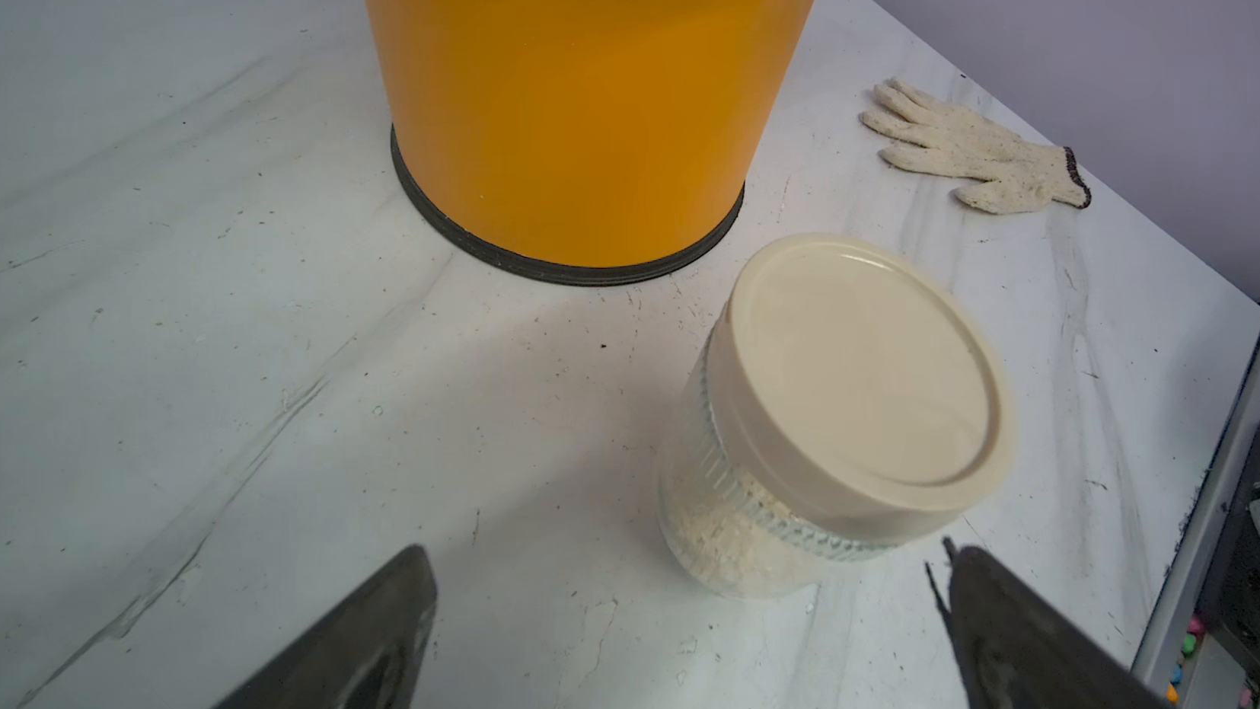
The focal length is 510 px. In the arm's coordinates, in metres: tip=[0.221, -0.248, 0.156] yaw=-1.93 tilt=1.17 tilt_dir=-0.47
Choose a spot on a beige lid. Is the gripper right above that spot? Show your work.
Beige lid: at (856, 379)
Going straight down, the gripper lands at: (611, 661)
Gap right in the picture ≈ 0.040 m
Gap up in the picture ≈ 0.043 m
Picture right, in the arm's axes = (cos(yaw), sin(yaw)) = (cos(-1.93), sin(-1.93)) = (-0.352, -0.936)
Picture up, in the arm's axes = (-sin(yaw), cos(yaw)) = (0.936, -0.352)
Move = gap right · picture right + gap up · picture up = 0.040 · (-0.352, -0.936) + 0.043 · (0.936, -0.352) = (0.026, -0.053) m
Goal = tip + move = (0.221, -0.248) + (0.026, -0.053) = (0.247, -0.301) m
Length of the move = √(0.026² + (-0.053)²) = 0.059 m
Lined up (within 0.02 m)? 0.059 ≥ 0.02, so no
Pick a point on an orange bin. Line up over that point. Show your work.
Orange bin: at (586, 14)
Going straight down, the gripper lands at: (611, 661)
Gap right in the picture ≈ -0.044 m
Gap up in the picture ≈ 0.167 m
Picture right, in the arm's axes = (cos(yaw), sin(yaw)) = (cos(-1.93), sin(-1.93)) = (-0.352, -0.936)
Picture up, in the arm's axes = (-sin(yaw), cos(yaw)) = (0.936, -0.352)
Move = gap right · picture right + gap up · picture up = -0.044 · (-0.352, -0.936) + 0.167 · (0.936, -0.352) = (0.172, -0.018) m
Goal = tip + move = (0.221, -0.248) + (0.172, -0.018) = (0.393, -0.266) m
Length of the move = √(0.172² + (-0.018)²) = 0.173 m
Lined up to begin with (within 0.02 m)? 0.173 ≥ 0.02, so no
